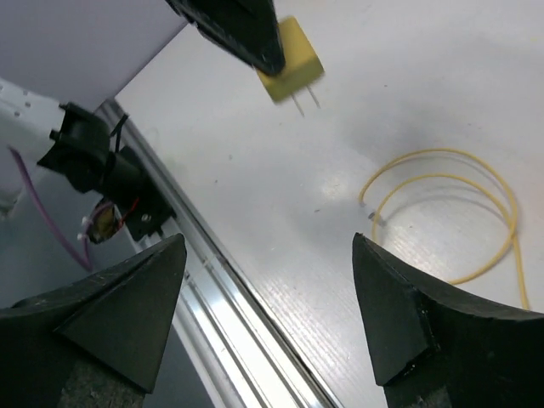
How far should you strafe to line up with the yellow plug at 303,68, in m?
right by 0.021 m

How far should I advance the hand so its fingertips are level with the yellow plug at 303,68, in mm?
about 134 mm

